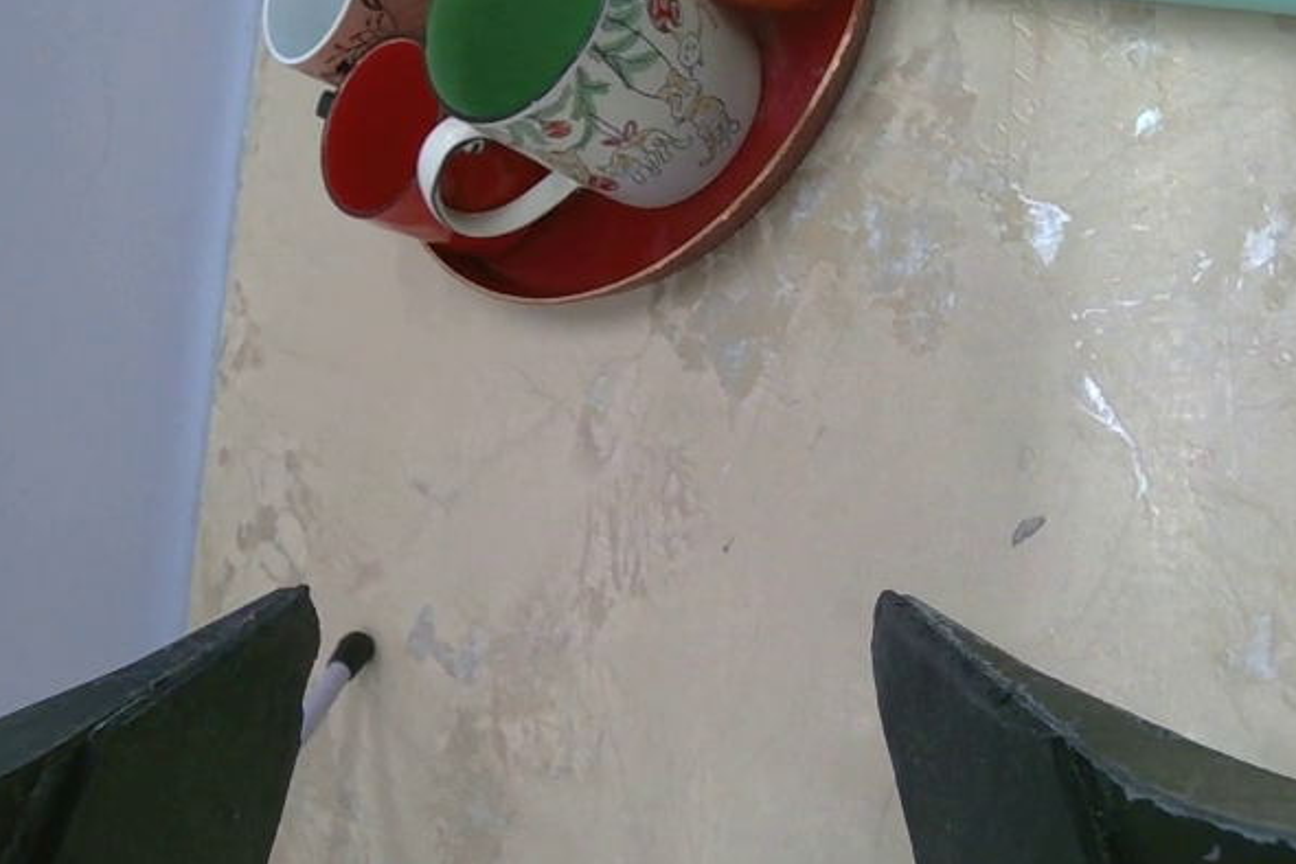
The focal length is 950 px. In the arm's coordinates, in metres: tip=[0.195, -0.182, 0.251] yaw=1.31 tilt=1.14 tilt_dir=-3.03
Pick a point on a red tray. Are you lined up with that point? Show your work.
Red tray: pixel (606, 246)
Going straight down, the gripper lands at: (1029, 614)
Gap right in the image ≈ -0.186 m
Gap up in the image ≈ 0.178 m
Image right, in the arm's axes = (cos(yaw), sin(yaw)) = (cos(1.31), sin(1.31)) = (0.258, 0.966)
Image up, in the arm's axes = (-sin(yaw), cos(yaw)) = (-0.966, 0.258)
Move = gap right * image right + gap up * image up = -0.186 * (0.258, 0.966) + 0.178 * (-0.966, 0.258) = (-0.220, -0.134) m
New position = tip + move = (0.195, -0.182) + (-0.220, -0.134) = (-0.025, -0.316) m
Distance to move = sqrt((-0.220)^2 + (-0.134)^2) = 0.258 m
Lined up (within 0.02 m)? 0.258 >= 0.02, so no
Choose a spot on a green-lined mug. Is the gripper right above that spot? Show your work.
Green-lined mug: pixel (593, 64)
Going straight down, the gripper lands at: (1029, 614)
Gap right in the image ≈ -0.111 m
Gap up in the image ≈ 0.198 m
Image right, in the arm's axes = (cos(yaw), sin(yaw)) = (cos(1.31), sin(1.31)) = (0.258, 0.966)
Image up, in the arm's axes = (-sin(yaw), cos(yaw)) = (-0.966, 0.258)
Move = gap right * image right + gap up * image up = -0.111 * (0.258, 0.966) + 0.198 * (-0.966, 0.258) = (-0.220, -0.056) m
New position = tip + move = (0.195, -0.182) + (-0.220, -0.056) = (-0.025, -0.238) m
Distance to move = sqrt((-0.220)^2 + (-0.056)^2) = 0.227 m
Lined up (within 0.02 m)? 0.227 >= 0.02, so no
